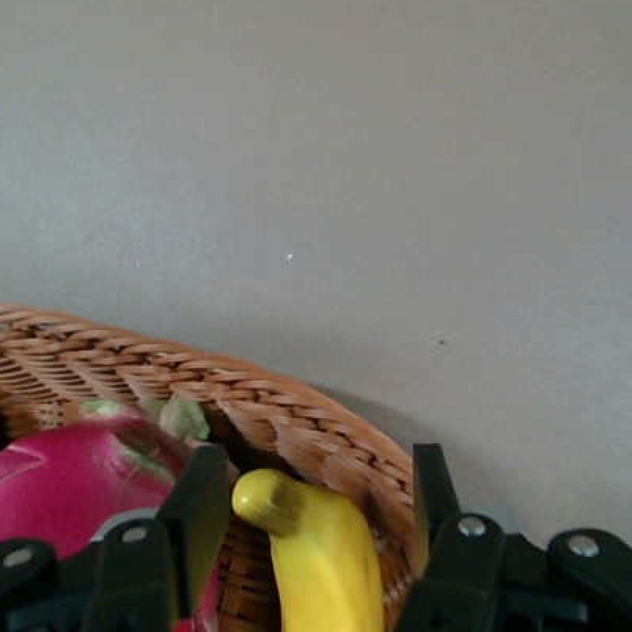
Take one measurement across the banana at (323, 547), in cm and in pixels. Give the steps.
Real size: about 3.5 cm
Opposite edges: (273, 568), (368, 529)
Size in pixels = sqrt((368 - 273)^2 + (568 - 529)^2) = 103 px
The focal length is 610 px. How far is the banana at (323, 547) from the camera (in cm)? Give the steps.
Depth = focal length * real size / size in pixels = 610 * 3.5 / 103 = 20.7 cm
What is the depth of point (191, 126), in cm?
32.3
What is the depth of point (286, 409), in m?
0.23
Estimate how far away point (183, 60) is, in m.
0.33
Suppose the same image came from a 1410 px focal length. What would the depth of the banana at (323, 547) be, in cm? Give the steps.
Depth = focal length * real size / size in pixels = 1410 * 3.5 / 103 = 47.9 cm
